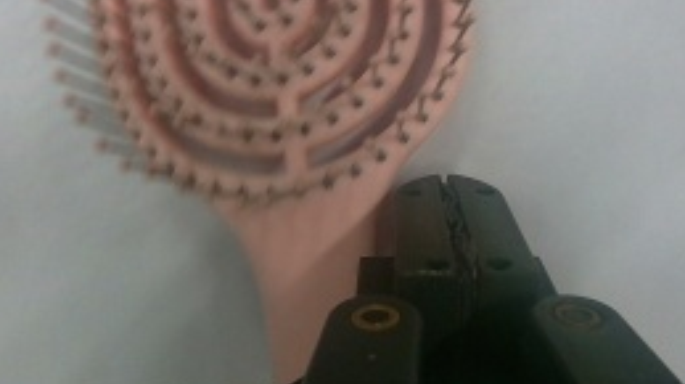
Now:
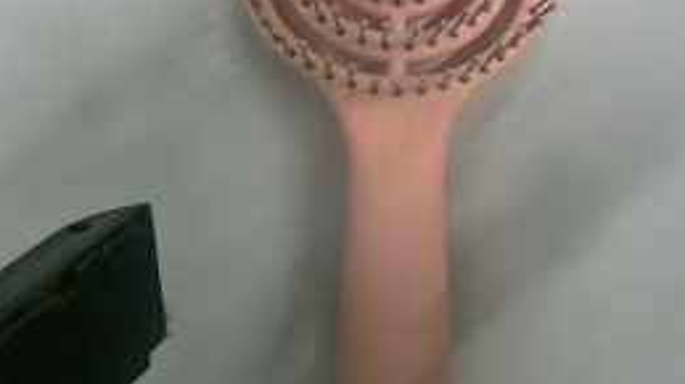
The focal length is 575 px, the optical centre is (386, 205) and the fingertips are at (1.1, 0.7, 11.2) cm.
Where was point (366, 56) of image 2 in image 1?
[255, 156]
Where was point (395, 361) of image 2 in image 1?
out of view
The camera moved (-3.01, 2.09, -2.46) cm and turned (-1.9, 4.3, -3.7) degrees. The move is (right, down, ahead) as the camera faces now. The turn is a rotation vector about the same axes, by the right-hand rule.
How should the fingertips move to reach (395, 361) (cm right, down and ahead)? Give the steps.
In image 1: out of view, so can't triangulate
Estimated depth: about 10.1 cm
Right of the camera = (x - centre x) * depth / focal length = (395 - 386) * 10.1 / 575 = 0.2 cm
Down from the camera = (y - centre y) * depth / focal length = (361 - 205) * 10.1 / 575 = 2.7 cm
Offset = (right, down, depth) - fingertips = (0.2, 2.7, 10.1) - (1.1, 0.7, 11.2) = (-0.9, 2.0, -1.1) cm
Between the fingers? maybe
